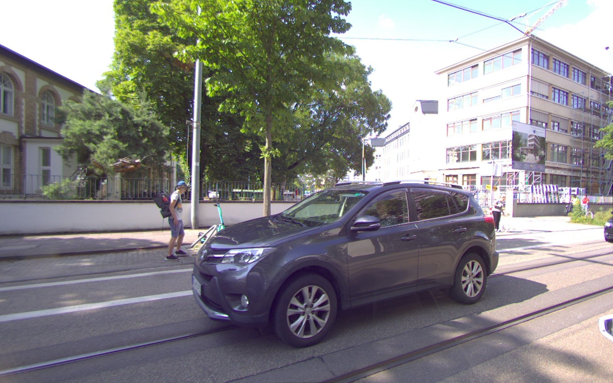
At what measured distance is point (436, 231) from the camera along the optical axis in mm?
4062

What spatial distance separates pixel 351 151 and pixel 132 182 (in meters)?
13.8

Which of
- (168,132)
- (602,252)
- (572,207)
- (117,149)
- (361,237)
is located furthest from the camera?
(572,207)

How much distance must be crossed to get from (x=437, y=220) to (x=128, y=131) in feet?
50.9

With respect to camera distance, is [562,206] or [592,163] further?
[592,163]

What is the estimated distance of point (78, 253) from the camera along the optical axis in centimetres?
755

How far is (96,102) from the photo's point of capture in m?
14.8

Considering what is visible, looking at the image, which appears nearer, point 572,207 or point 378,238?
point 378,238

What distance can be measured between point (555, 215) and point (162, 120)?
26.9 m

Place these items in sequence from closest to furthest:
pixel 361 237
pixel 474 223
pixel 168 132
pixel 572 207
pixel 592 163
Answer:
1. pixel 361 237
2. pixel 474 223
3. pixel 168 132
4. pixel 572 207
5. pixel 592 163

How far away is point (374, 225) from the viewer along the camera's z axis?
3.38 metres

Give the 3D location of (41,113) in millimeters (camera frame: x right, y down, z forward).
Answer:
(-15772, -4486, 18910)

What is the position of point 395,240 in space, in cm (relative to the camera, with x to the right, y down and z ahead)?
(102, 54, 359)

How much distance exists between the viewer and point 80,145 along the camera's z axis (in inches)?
543

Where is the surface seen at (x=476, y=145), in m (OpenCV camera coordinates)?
(24.80, -6.37, 45.73)

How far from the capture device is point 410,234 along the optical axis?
12.6 ft

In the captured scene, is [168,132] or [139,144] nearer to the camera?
[139,144]

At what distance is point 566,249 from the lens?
8638 millimetres

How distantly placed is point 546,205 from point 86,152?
31.3 metres

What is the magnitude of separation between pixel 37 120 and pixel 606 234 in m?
27.4

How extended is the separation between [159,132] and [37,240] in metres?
9.16

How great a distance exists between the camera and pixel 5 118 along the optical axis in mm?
16161

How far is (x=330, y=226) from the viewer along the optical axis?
3400 millimetres
